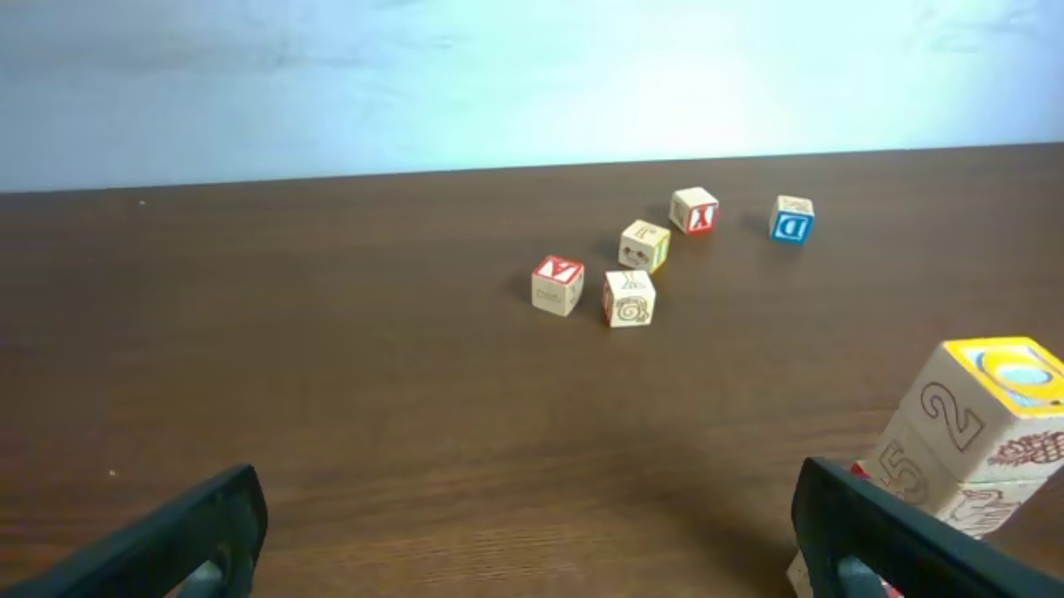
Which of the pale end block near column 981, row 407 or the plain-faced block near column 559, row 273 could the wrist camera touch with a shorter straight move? The pale end block.
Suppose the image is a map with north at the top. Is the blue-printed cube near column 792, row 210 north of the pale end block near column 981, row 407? Yes.
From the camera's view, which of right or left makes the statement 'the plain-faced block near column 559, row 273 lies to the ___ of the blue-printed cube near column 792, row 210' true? Left.
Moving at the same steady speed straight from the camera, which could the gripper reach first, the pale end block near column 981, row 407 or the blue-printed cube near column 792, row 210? The pale end block.
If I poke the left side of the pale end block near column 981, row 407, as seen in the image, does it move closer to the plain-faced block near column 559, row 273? No.
